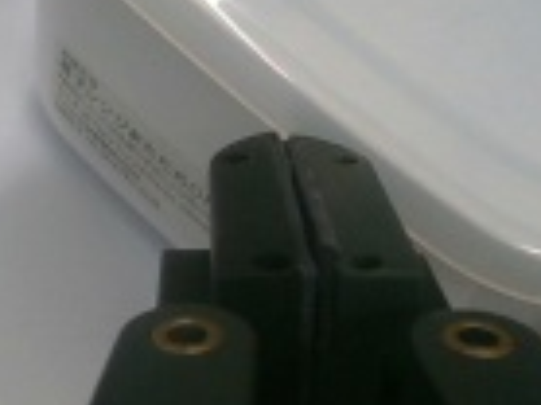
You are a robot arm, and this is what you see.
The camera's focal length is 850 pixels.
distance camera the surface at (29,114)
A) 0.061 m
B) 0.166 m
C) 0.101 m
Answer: B
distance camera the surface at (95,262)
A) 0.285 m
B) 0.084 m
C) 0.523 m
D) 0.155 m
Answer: D
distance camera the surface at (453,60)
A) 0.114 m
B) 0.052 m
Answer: A
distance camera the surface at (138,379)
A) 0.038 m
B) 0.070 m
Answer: B
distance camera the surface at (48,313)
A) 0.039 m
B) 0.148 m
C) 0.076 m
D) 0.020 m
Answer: B
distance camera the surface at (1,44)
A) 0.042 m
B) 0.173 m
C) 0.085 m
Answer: B
